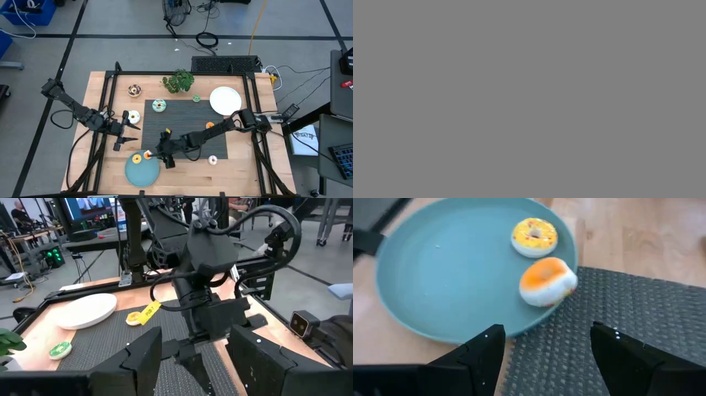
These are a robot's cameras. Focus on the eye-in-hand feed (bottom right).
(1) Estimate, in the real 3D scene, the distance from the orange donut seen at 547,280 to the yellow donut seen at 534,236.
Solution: 0.061 m.
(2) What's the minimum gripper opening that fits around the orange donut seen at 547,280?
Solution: 0.047 m.
